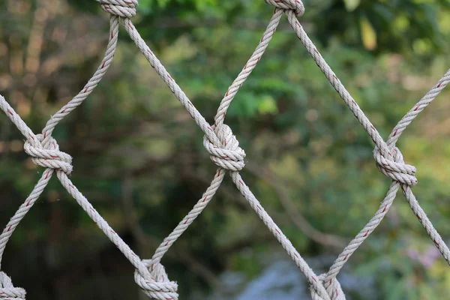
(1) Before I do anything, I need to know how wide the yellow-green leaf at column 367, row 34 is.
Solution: 0.05 metres
